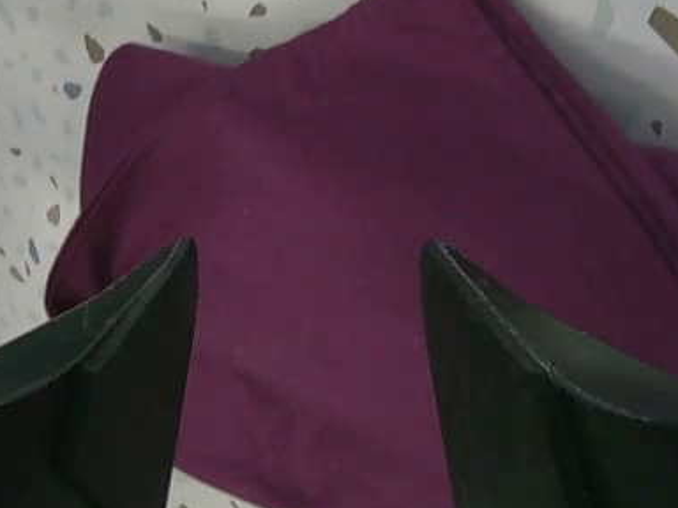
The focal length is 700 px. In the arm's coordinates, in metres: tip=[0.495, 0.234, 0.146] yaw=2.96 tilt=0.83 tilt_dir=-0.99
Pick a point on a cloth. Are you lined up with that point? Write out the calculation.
Cloth: pixel (419, 119)
Where the gripper would land, going straight down: (478, 162)
Offset right in the picture ≈ -0.025 m
Offset up in the picture ≈ 0.010 m
Picture right, in the arm's axes = (cos(yaw), sin(yaw)) = (cos(2.96), sin(2.96)) = (-0.984, 0.181)
Picture up, in the arm's axes = (-sin(yaw), cos(yaw)) = (-0.181, -0.984)
Move = offset right × picture right + offset up × picture up = -0.025 × (-0.984, 0.181) + 0.010 × (-0.181, -0.984) = (0.023, -0.014) m
New position = tip + move = (0.495, 0.234) + (0.023, -0.014) = (0.518, 0.220) m
Length of the move = √(0.023² + (-0.014)²) = 0.027 m
Lined up (within 0.02 m)? 0.027 ≥ 0.02, so no
